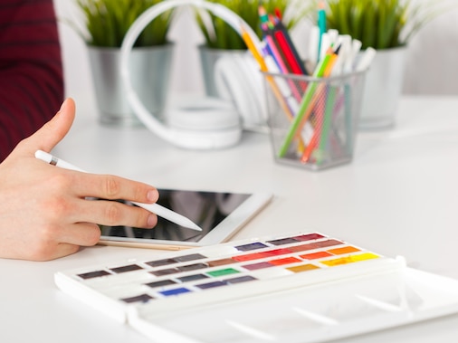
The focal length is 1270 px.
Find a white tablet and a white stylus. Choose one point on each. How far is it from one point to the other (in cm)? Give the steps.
White tablet: pixel (195, 209), depth ~ 116.8 cm
White stylus: pixel (147, 206), depth ~ 109.2 cm
Offset in the image plane ~ 4.3 cm
Depth offset = 116.8 - 109.2 = 7.6 cm
Total distance = sqrt(offset in the image plane**2 + depth offset**2) = sqrt(4.3**2 + 7.6**2) = 8.7 cm
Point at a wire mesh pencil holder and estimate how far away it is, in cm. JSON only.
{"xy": [313, 118], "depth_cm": 132.4}
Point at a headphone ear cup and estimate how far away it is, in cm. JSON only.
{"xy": [242, 89], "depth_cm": 149.5}
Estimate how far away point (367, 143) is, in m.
1.429
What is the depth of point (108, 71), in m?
1.555
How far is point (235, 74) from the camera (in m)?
1.500
